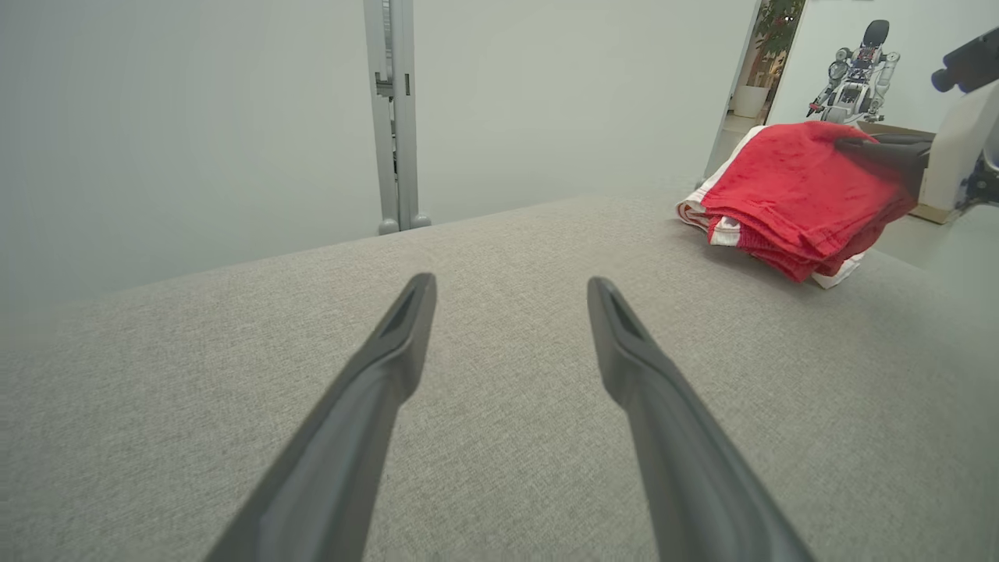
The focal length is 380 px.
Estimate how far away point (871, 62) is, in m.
2.66
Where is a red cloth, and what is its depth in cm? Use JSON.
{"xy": [813, 200], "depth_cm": 34.3}
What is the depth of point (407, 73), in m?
0.65
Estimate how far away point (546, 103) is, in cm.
82.4
